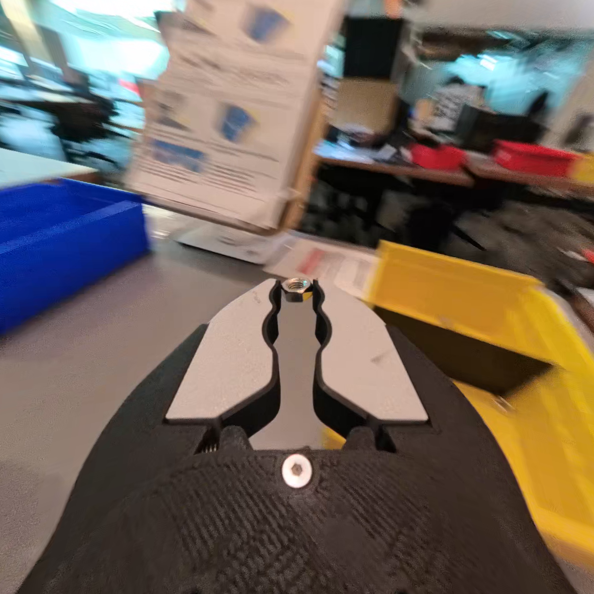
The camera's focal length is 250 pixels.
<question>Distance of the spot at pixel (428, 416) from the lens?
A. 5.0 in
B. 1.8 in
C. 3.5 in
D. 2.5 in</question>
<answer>D</answer>
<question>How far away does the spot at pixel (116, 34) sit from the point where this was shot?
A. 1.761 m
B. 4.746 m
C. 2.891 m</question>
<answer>B</answer>
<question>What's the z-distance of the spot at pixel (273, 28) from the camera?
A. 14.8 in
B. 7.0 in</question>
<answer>A</answer>
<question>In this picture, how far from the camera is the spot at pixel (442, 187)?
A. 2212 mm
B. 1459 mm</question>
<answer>B</answer>
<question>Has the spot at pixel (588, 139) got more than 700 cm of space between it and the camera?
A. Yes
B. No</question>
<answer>B</answer>
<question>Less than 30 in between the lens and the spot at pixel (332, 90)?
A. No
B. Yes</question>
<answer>A</answer>
